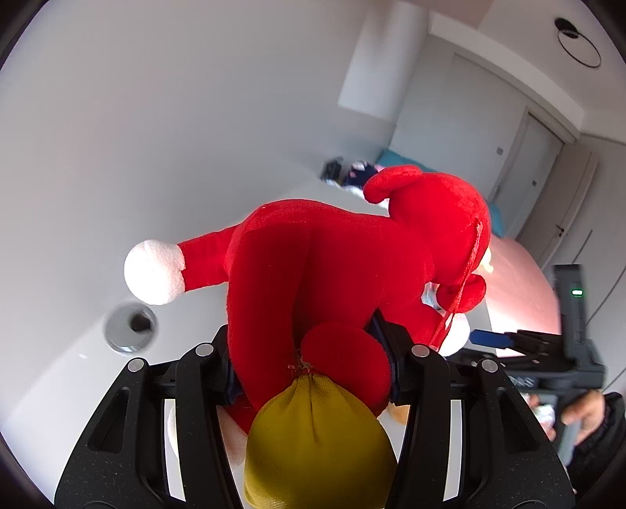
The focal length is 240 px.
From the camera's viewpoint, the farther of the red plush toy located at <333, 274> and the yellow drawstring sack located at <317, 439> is the red plush toy.
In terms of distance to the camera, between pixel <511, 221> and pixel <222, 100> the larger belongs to pixel <511, 221>.
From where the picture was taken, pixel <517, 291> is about 1156 mm away.
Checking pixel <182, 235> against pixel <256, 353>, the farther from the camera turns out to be pixel <182, 235>.
